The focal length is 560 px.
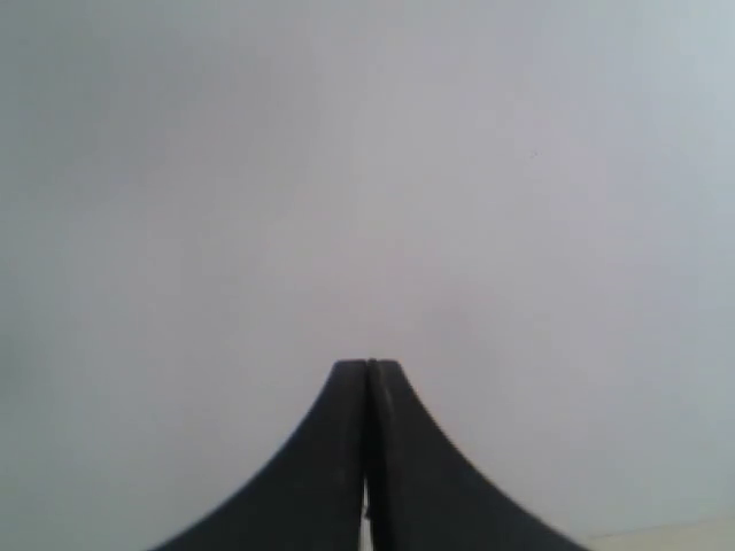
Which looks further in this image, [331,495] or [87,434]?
[87,434]

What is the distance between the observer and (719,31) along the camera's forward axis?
53.4cm

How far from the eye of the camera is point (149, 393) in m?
0.545

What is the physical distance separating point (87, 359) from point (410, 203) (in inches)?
13.13

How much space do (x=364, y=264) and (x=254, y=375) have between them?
0.507 feet

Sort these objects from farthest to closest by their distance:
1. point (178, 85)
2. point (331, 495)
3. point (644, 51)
1. point (644, 51)
2. point (178, 85)
3. point (331, 495)

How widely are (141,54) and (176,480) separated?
407 millimetres

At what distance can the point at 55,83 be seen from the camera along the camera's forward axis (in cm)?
47.5

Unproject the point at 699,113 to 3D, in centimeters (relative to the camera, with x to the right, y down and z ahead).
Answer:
(32.0, -13.1, 54.6)

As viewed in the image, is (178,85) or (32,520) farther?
(32,520)

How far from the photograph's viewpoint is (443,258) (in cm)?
54.8

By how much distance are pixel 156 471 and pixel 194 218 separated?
261mm

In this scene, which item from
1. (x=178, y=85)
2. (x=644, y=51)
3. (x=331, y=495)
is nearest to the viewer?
(x=331, y=495)

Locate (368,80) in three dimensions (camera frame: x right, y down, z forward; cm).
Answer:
(0.2, -15.0, 50.2)

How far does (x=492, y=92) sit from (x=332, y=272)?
222 mm

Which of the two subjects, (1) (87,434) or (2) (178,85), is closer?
(2) (178,85)

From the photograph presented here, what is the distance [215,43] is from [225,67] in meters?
0.021

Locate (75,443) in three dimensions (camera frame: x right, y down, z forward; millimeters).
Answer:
(-279, 186, 548)

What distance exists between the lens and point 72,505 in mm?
564

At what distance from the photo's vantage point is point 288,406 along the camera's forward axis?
56.9cm

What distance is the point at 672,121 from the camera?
544 millimetres

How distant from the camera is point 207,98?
490mm

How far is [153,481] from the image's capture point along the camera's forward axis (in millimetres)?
570
